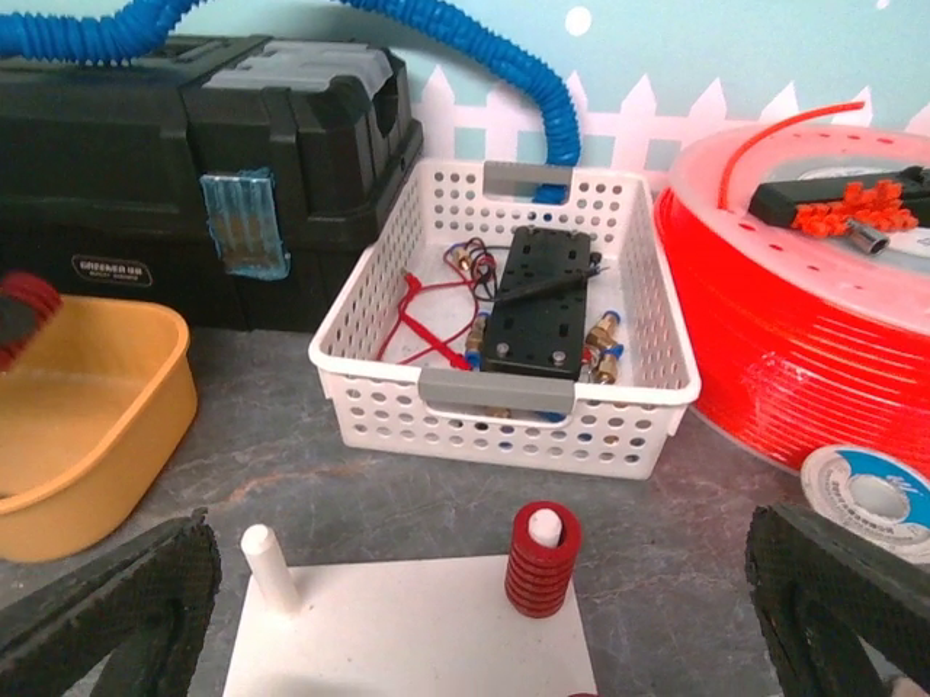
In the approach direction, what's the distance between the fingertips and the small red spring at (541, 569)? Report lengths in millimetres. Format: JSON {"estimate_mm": 97}
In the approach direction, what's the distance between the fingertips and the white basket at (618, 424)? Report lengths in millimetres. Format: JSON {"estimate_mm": 183}
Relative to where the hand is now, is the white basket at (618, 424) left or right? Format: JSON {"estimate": "right"}
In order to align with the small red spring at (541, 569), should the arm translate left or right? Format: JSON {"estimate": "right"}
